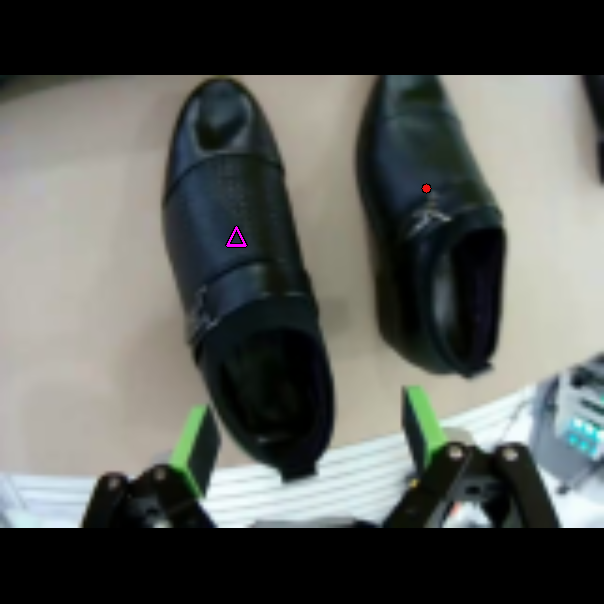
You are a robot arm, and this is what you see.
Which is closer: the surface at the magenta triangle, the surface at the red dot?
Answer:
The surface at the magenta triangle.
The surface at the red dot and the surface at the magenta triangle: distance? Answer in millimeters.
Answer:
133 mm.
